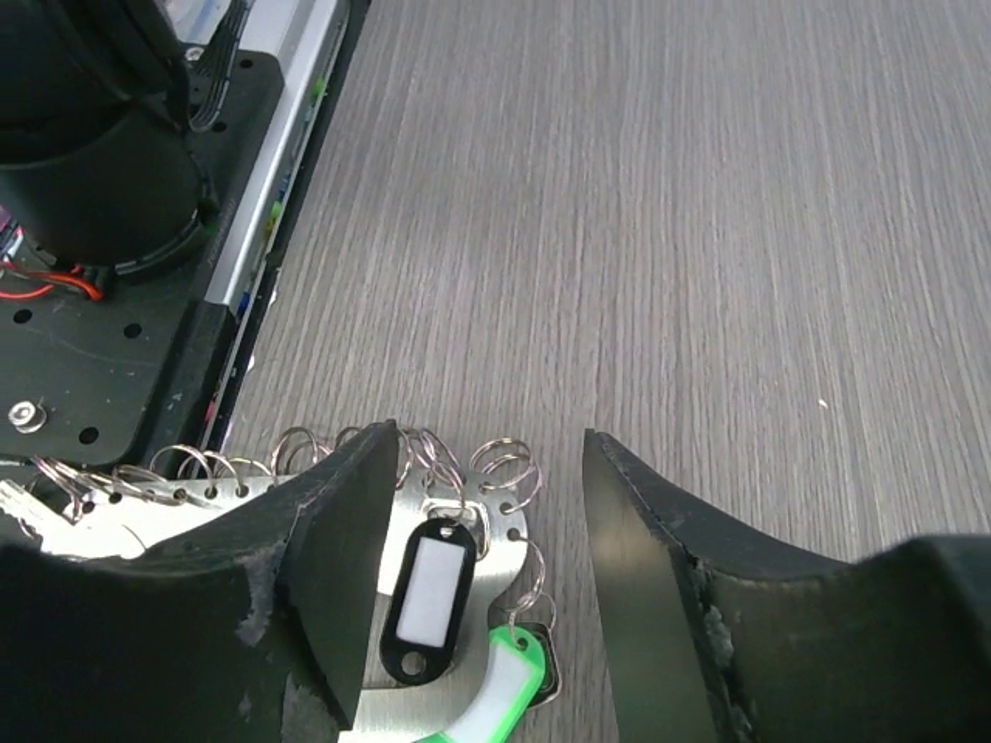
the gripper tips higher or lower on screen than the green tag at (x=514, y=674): higher
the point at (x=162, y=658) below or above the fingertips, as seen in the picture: below
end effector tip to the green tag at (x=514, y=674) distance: 0.078 metres
